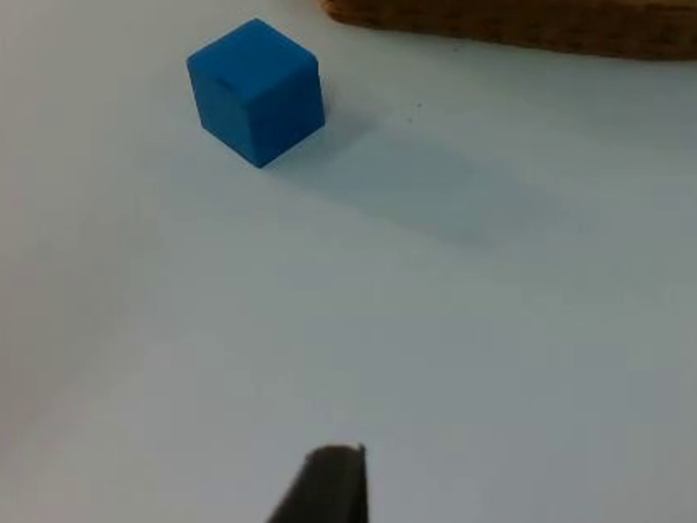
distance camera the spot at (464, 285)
492 mm
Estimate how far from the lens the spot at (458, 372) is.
461 mm
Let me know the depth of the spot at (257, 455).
441 mm
